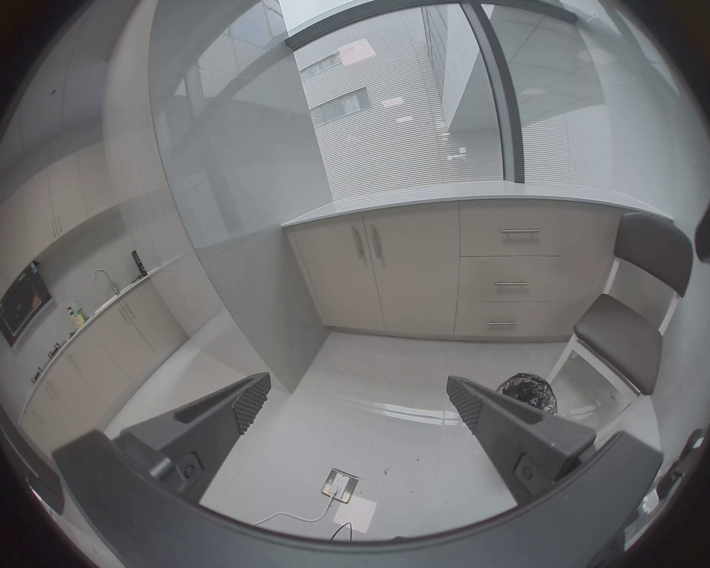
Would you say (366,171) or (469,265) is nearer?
(469,265)

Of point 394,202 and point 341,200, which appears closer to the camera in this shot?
point 394,202

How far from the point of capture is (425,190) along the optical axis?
0.805 meters

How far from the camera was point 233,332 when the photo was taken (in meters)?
0.738

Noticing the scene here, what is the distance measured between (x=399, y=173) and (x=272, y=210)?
79.0 cm

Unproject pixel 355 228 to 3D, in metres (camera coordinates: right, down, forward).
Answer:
(0.004, -0.232, 0.785)

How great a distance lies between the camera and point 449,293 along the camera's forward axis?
31.33 inches

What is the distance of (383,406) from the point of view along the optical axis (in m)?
0.790

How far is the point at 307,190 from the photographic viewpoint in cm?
105.1

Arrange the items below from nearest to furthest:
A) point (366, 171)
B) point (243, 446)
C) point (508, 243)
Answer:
point (508, 243)
point (243, 446)
point (366, 171)

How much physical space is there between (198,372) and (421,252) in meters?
1.771

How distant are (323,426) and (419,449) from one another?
1.434 ft

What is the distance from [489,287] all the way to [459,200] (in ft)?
1.286

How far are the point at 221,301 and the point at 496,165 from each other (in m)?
1.486

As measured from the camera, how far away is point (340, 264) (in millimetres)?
915

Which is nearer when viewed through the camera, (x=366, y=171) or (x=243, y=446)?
(x=243, y=446)

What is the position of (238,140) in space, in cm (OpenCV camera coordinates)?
(-48.0, -59.4, 59.8)

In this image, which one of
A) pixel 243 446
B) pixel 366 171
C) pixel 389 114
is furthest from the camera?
pixel 366 171

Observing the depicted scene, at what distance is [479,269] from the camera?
0.688m

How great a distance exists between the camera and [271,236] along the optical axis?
830mm

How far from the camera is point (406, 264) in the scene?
79.7 centimetres

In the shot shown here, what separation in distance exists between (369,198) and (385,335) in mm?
819

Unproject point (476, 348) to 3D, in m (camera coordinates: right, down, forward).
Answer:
(0.670, 0.356, 0.908)
